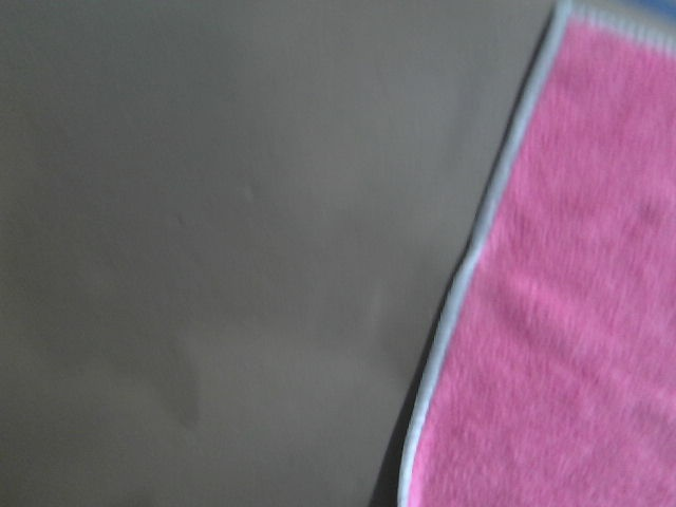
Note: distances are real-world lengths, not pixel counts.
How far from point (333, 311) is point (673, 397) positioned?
0.144 meters

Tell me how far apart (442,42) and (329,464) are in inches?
7.00

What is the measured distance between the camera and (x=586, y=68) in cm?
20.3

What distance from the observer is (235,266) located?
19.7 centimetres

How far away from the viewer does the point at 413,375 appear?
20.0 centimetres

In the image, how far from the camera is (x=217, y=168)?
19.7cm

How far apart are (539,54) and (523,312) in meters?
0.107

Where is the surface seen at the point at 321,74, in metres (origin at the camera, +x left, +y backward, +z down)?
(0.007, -0.200, -0.074)

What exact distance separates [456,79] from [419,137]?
0.029 m

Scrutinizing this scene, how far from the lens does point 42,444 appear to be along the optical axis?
19.3 cm

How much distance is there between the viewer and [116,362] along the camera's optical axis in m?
0.195

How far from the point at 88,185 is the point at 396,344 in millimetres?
139

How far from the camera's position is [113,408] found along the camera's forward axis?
194 mm

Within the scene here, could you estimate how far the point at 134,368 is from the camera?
0.195m

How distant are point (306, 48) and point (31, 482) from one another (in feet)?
0.673

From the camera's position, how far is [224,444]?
7.73 inches

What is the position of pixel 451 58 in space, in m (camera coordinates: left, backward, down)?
(-0.046, -0.202, -0.081)

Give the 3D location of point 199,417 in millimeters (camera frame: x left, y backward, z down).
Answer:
(56, -196, 64)
